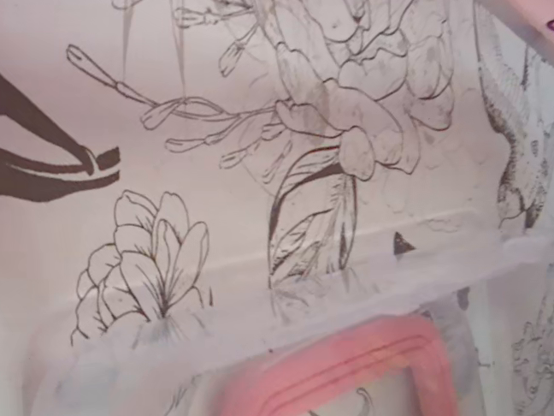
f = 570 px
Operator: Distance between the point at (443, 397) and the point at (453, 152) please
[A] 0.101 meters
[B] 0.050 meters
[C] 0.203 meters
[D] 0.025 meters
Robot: [A] 0.101 meters
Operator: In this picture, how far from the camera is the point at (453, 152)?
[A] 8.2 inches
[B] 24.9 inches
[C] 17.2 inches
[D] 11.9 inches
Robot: [D] 11.9 inches
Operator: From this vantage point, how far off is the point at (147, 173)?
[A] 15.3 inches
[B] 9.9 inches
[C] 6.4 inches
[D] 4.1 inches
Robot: [C] 6.4 inches
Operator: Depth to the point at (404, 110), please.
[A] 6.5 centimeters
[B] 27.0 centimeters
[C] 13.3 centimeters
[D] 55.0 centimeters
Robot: [B] 27.0 centimeters
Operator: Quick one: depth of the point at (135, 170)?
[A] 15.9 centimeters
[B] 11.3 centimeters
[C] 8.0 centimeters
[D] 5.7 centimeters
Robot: [A] 15.9 centimeters
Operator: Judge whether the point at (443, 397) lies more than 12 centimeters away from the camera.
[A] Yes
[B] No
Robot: [A] Yes
